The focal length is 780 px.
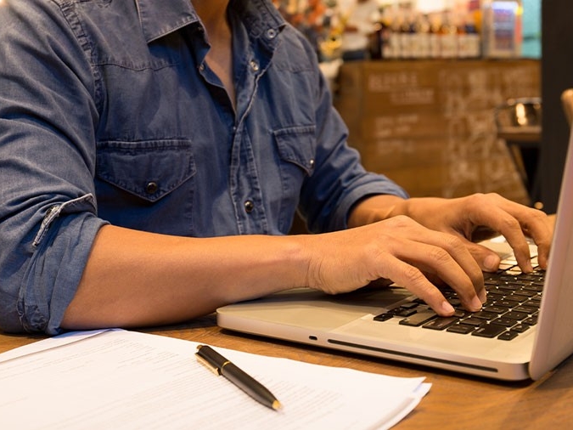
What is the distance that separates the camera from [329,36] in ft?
15.3

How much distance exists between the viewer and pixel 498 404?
20.0 inches

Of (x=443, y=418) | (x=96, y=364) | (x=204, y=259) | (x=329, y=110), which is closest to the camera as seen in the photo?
(x=443, y=418)

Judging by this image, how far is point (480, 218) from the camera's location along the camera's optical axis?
0.89 metres

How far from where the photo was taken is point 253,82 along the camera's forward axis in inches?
43.9

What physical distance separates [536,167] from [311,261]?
121 inches

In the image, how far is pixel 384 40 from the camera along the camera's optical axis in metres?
4.57

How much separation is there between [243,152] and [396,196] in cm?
28

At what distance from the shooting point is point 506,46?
17.2 feet

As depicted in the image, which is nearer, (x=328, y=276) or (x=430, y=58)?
(x=328, y=276)

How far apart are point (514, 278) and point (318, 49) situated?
3828 millimetres

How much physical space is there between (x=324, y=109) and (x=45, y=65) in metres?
0.61

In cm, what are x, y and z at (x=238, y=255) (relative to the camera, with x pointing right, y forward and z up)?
(-4, 73, -4)

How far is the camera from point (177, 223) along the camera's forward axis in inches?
40.6

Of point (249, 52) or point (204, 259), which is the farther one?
point (249, 52)

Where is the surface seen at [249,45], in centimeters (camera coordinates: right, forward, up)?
(-6, 115, 25)

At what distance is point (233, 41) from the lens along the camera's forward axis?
115cm

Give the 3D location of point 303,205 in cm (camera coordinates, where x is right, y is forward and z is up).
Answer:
(3, 137, 2)

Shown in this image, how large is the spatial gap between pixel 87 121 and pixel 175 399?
0.44 m

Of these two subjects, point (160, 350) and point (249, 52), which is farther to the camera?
point (249, 52)

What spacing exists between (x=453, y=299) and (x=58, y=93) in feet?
1.53

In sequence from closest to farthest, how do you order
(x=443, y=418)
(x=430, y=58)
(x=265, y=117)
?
(x=443, y=418) < (x=265, y=117) < (x=430, y=58)

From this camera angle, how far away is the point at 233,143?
1067mm
